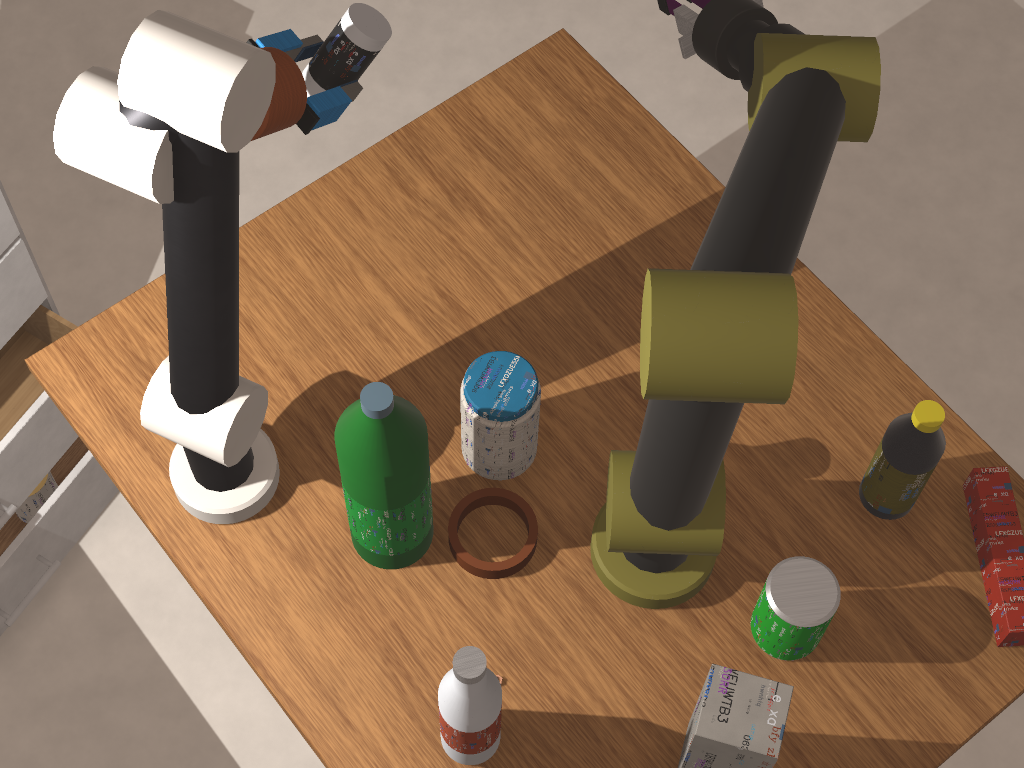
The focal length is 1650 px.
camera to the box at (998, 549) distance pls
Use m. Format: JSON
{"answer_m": 1.72}
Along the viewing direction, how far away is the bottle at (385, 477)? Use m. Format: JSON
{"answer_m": 1.54}
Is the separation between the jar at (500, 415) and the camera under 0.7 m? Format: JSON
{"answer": false}
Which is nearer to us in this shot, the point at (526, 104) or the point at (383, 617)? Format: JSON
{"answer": "point at (383, 617)"}
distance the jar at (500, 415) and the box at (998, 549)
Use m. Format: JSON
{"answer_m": 0.54}
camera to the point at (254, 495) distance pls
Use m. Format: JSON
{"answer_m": 1.75}
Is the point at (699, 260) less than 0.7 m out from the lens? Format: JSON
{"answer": false}
